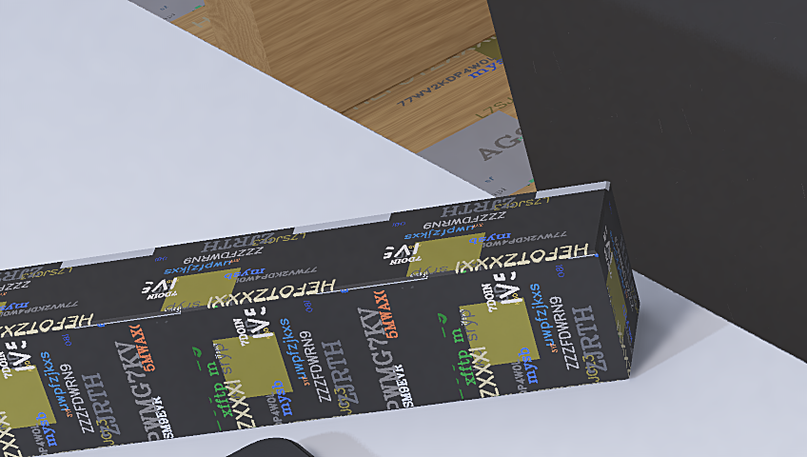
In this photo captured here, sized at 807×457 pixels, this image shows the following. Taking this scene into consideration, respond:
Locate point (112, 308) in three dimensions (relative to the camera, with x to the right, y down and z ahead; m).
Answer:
(-0.082, 0.023, 0.829)

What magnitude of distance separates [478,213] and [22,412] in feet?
0.473

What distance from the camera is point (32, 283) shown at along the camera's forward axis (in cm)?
85.5

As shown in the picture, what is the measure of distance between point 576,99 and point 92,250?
1.293 ft

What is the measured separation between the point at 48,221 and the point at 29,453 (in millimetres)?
148

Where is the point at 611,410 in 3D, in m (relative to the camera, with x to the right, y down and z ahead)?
(0.056, 0.050, 0.798)

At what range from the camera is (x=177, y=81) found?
3.461 ft

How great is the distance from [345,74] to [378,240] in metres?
2.086

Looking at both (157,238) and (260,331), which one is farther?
(157,238)

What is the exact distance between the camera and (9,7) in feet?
3.790

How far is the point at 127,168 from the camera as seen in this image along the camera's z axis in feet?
3.292

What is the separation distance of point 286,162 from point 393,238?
6.29 inches

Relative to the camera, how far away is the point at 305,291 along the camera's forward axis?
81.0 centimetres

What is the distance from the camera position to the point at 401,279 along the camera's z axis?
0.803 metres

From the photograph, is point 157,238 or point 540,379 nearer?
point 540,379

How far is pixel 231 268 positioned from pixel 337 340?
0.130 ft

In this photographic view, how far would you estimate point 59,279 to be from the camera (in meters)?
0.852

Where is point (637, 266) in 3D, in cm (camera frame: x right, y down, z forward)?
(10.5, 1.7, 132.6)

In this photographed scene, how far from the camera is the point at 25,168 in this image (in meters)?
1.024

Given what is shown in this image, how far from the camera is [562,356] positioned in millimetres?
808
